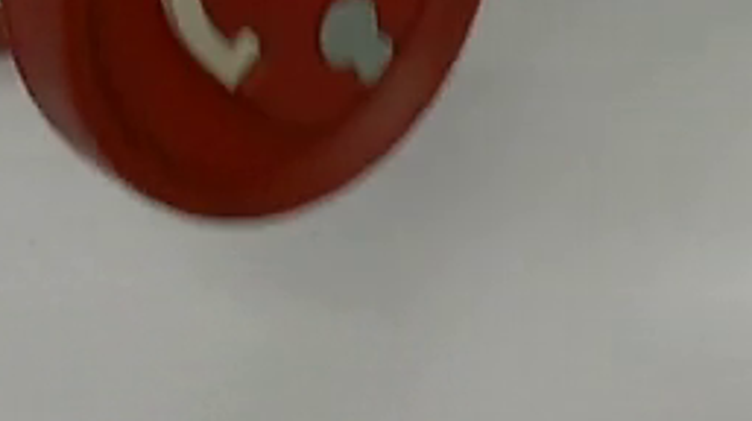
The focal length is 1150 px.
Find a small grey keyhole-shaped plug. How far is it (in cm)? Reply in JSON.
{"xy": [352, 42], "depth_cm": 25.6}
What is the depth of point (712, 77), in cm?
43.7
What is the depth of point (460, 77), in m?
0.456
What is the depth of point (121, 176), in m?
0.228
